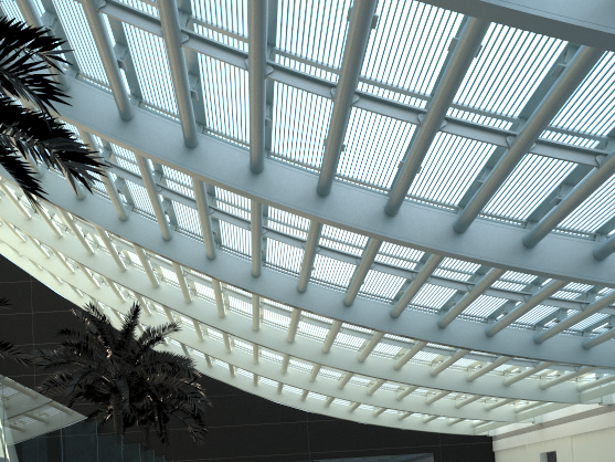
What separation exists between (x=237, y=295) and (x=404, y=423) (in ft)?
53.8

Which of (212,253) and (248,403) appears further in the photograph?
(248,403)

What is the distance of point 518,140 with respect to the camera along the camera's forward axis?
10.3m

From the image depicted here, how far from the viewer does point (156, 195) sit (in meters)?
16.7

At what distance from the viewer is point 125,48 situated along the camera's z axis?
1221cm

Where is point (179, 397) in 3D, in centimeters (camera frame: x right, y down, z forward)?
(-458, 588, 3391)

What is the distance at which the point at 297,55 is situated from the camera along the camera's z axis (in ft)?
35.0

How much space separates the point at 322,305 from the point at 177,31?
9587mm

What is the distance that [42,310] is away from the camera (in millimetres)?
37677

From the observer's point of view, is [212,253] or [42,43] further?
[212,253]

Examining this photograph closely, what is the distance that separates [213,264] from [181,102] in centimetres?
758

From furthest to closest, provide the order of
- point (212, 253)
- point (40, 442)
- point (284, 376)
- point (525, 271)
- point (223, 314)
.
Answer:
point (284, 376)
point (223, 314)
point (212, 253)
point (525, 271)
point (40, 442)

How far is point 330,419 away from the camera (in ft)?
122

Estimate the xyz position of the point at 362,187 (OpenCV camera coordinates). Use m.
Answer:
(0.75, -0.57, 13.54)

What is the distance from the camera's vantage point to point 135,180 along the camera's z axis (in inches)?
654

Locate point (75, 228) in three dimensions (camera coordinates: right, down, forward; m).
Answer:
(-5.51, -0.07, 23.05)

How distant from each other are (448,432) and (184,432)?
33.6ft

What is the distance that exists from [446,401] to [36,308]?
16788 millimetres

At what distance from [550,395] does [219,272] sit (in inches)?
414

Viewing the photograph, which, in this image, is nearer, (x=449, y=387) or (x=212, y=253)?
(x=212, y=253)

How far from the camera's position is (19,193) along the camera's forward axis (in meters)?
24.2

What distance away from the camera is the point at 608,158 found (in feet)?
33.8

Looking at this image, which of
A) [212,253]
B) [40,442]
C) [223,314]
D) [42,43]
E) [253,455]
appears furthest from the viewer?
[253,455]
